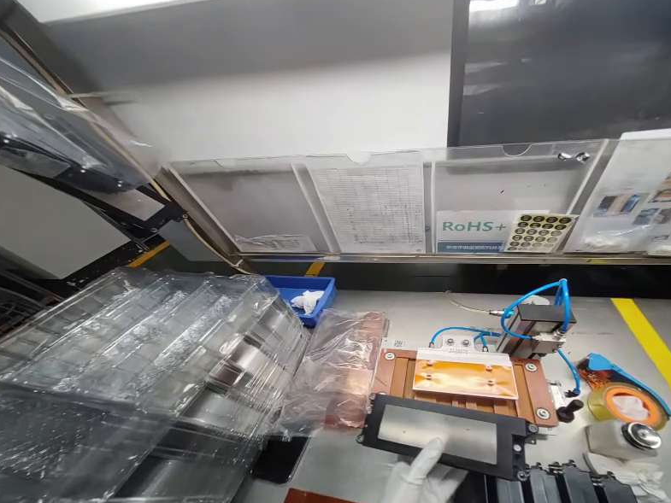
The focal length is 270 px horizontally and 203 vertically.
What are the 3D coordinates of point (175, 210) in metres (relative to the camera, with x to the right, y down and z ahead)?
(-0.316, -0.106, 0.662)

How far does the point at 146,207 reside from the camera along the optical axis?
0.59m

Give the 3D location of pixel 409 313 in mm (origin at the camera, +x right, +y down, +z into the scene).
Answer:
(197, 219, 682)

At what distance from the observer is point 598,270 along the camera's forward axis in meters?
1.32

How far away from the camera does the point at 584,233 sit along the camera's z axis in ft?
1.45

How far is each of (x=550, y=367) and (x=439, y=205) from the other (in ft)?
1.59

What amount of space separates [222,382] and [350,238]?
0.42 metres

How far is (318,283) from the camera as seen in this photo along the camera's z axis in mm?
792

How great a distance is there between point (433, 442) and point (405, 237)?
0.47 metres

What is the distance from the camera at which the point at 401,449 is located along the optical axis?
302 millimetres

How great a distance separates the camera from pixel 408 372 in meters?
0.47

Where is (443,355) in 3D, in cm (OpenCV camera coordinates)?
(19.7, 25.6, 44.8)

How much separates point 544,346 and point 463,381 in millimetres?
163

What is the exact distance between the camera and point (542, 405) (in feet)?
1.12

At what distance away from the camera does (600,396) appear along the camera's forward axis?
36.7 cm

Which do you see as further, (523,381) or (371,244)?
(371,244)

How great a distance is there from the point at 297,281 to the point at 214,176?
1.291 feet

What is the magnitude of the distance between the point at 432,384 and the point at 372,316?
286 millimetres

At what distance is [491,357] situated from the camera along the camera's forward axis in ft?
1.38
